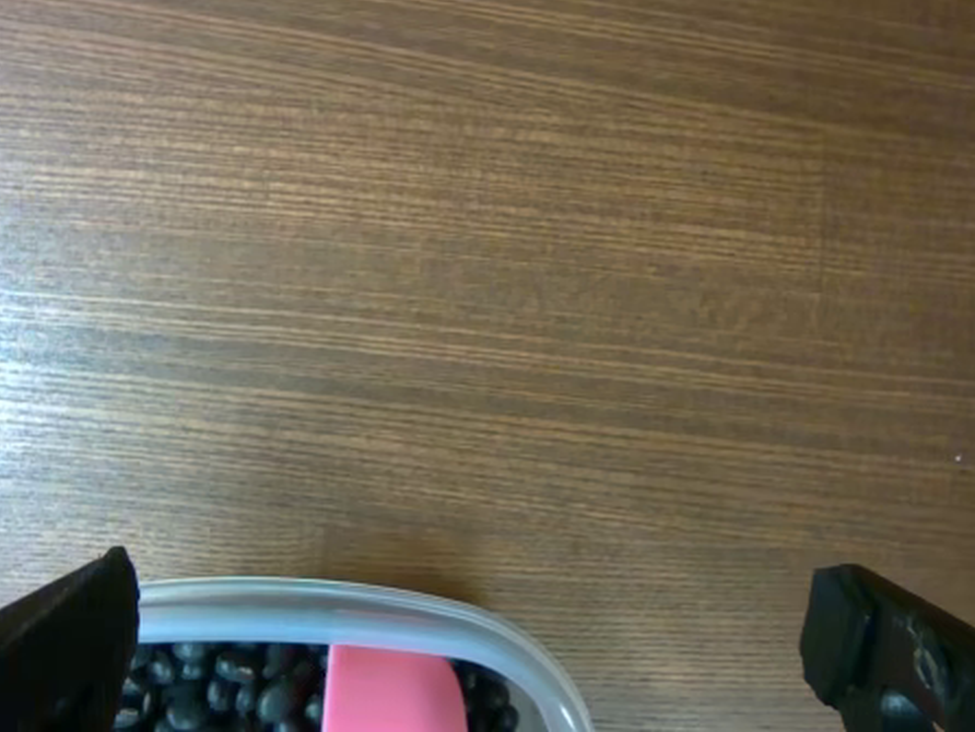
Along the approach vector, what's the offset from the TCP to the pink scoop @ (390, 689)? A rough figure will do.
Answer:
0.05 m.
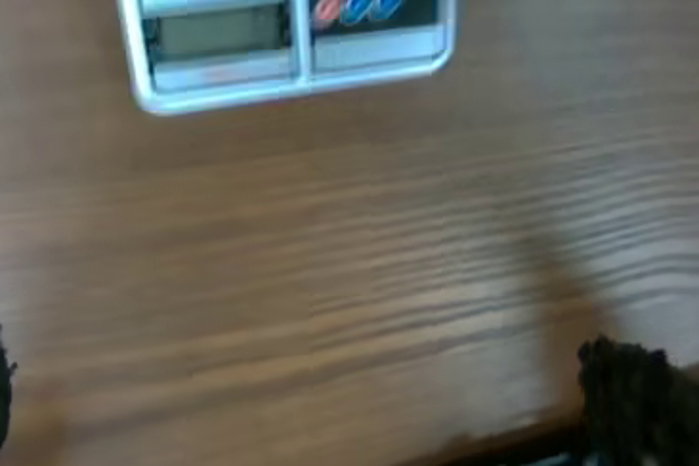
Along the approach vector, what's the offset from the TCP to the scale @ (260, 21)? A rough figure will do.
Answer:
0.20 m.
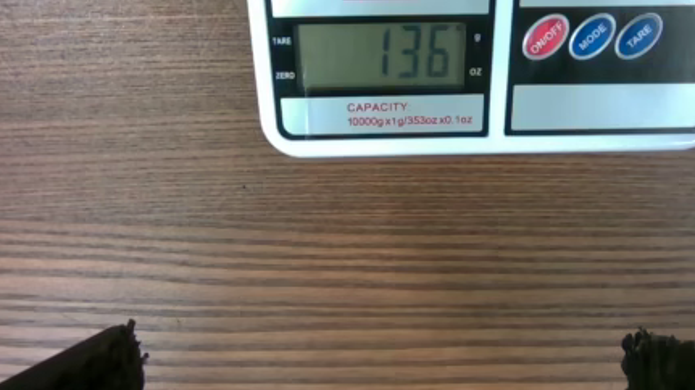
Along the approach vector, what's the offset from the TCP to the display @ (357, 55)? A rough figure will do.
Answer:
0.09 m.
